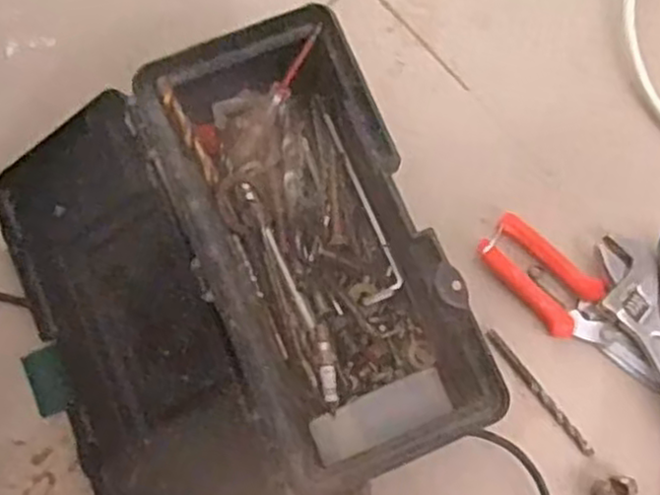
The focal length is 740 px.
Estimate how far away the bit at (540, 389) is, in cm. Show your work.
Edge pixels: (487, 330), (593, 456)
Actual size ≈ 12.1 cm
Apparent size = sqrt((593 - 487)^2 + (456 - 330)^2) = 165 px
Depth = focal length * actual size / apparent size = 740 * 12.1 / 165 = 54.3 cm
